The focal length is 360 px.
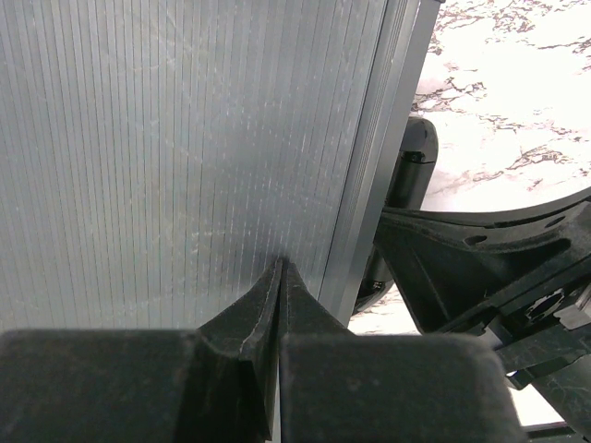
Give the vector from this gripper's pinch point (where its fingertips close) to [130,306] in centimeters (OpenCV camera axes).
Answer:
(-6.5, 1.6, 0.4)

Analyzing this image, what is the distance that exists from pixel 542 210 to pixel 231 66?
0.137m

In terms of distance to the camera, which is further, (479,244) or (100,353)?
(479,244)

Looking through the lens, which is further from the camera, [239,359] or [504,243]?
[504,243]

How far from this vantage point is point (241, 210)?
138mm

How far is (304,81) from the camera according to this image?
11.9 centimetres

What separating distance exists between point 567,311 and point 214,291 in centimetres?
12.8

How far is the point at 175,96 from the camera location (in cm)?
11.8

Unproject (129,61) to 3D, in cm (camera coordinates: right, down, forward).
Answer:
(-5.3, -5.2, 11.2)

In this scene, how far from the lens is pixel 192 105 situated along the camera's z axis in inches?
4.70

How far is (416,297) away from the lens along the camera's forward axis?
0.195m

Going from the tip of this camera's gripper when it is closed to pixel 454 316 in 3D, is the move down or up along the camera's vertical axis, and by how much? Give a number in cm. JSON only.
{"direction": "down", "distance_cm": 2.5}

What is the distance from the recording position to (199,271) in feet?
0.486

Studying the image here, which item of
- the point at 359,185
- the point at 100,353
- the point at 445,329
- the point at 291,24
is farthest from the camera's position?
the point at 445,329

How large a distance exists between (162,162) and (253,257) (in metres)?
0.050

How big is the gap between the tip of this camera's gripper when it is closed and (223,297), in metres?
0.028

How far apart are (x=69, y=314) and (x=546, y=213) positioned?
20.3 cm

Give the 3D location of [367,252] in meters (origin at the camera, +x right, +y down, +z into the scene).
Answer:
(0.029, 0.011, 0.150)

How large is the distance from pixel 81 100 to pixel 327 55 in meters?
0.081

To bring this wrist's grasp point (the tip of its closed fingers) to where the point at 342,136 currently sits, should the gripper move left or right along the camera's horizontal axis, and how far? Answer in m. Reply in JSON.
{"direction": "right", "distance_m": 0.022}

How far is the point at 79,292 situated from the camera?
14.8cm

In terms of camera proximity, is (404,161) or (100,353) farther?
(404,161)

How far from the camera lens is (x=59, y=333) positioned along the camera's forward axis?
3.5cm

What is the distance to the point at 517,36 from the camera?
0.210 metres

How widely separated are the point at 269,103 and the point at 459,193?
0.182m

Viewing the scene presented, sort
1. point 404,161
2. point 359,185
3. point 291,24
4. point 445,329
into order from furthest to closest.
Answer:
point 404,161
point 445,329
point 359,185
point 291,24

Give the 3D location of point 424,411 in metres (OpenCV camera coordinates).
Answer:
(0.011, 0.015, 0.030)
